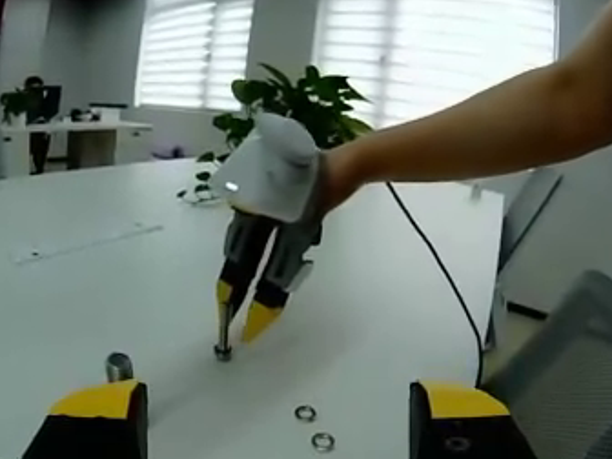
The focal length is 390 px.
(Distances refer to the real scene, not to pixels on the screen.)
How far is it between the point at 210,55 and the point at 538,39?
2.803 metres

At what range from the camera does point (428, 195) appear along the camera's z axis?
143.1 centimetres

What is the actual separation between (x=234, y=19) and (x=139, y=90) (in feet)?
5.073

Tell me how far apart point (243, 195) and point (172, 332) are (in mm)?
193

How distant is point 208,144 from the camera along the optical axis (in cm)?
340.8

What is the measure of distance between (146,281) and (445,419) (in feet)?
1.494

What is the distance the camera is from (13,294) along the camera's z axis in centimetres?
36.3

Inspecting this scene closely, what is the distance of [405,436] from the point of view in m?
0.283

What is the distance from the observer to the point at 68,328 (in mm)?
337

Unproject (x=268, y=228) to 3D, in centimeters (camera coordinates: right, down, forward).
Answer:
(-3.4, -0.1, 35.3)

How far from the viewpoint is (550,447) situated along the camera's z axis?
0.826 feet

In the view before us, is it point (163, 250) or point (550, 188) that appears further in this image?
point (550, 188)

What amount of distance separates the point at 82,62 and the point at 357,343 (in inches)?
226.04

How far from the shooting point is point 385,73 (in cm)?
242.8

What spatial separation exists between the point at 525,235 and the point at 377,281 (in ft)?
1.930

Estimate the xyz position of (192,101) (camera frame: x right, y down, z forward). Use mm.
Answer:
(-1101, -1264, 3520)

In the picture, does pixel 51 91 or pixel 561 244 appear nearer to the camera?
pixel 561 244

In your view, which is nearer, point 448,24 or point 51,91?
point 448,24

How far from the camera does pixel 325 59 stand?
8.610ft

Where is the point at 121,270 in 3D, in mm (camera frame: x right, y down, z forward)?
(-254, 59, 488)

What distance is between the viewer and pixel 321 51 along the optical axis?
263.4 centimetres

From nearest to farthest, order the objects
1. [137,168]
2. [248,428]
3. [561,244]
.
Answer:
[248,428] → [137,168] → [561,244]

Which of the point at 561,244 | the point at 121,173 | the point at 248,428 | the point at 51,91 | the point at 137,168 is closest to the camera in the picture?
the point at 248,428
